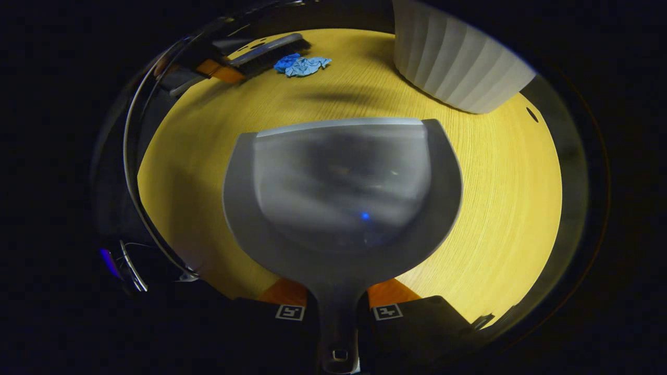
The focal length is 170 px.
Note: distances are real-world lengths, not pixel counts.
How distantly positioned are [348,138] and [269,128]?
0.091m

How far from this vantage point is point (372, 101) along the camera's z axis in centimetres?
15.6

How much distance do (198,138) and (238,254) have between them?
0.206 meters

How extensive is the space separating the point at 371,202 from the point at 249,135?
5.78 inches

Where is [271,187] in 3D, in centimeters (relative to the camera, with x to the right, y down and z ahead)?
(-6.1, -0.4, 15.5)

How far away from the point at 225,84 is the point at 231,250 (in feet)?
1.076

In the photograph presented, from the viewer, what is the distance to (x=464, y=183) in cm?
12.9

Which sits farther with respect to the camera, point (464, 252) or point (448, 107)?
point (448, 107)

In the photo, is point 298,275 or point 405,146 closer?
point 298,275

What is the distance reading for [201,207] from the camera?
0.159 metres

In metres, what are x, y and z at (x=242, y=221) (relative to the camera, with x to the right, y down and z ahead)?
(-0.080, 0.030, 0.127)

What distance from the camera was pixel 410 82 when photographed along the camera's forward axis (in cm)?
15.7

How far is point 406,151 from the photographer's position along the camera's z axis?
14.3 cm

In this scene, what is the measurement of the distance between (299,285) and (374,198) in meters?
0.100

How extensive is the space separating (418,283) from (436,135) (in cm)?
15.8

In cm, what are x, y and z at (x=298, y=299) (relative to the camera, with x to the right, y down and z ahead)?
(-2.2, 7.4, 7.9)

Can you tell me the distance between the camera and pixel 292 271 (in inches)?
4.33

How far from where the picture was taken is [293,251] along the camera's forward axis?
5.18 inches

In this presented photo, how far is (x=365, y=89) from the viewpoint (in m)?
0.161

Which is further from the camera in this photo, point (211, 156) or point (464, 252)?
point (211, 156)

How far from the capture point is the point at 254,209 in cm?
14.5
